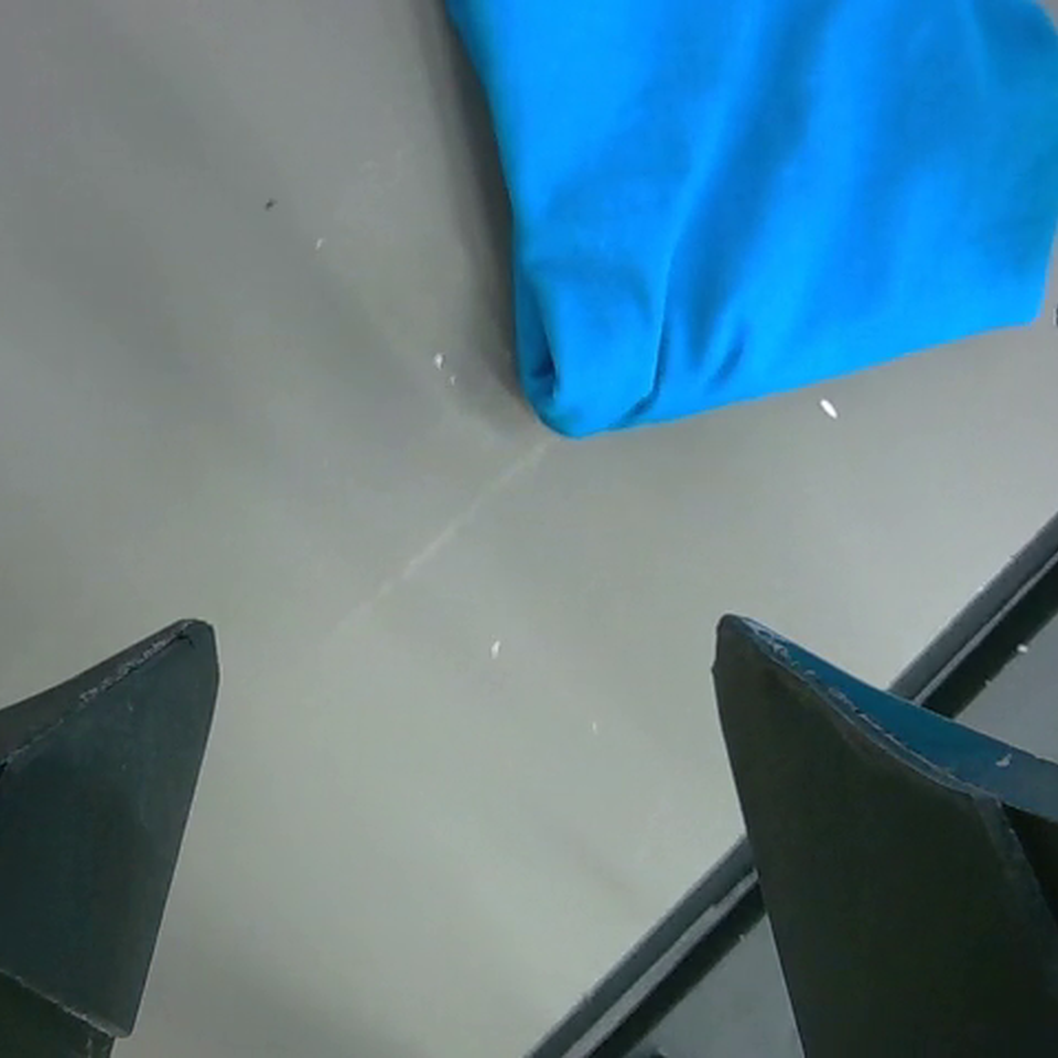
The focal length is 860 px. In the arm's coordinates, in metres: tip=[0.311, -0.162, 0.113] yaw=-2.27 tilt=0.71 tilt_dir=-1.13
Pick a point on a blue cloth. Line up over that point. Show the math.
Blue cloth: at (770, 197)
Spot straight below the gripper: (343, 515)
Gap right in the picture ≈ 0.112 m
Gap up in the picture ≈ 0.085 m
Picture right, in the arm's axes = (cos(yaw), sin(yaw)) = (cos(-2.27), sin(-2.27)) = (-0.644, -0.765)
Picture up, in the arm's axes = (-sin(yaw), cos(yaw)) = (0.765, -0.644)
Move = gap right × picture right + gap up × picture up = 0.112 × (-0.644, -0.765) + 0.085 × (0.765, -0.644) = (-0.007, -0.140) m
Target = tip + move = (0.311, -0.162) + (-0.007, -0.140) = (0.304, -0.302) m
Distance to move = √((-0.007)² + (-0.140)²) = 0.140 m
Lined up before moving (within 0.02 m)? 0.140 ≥ 0.02, so no
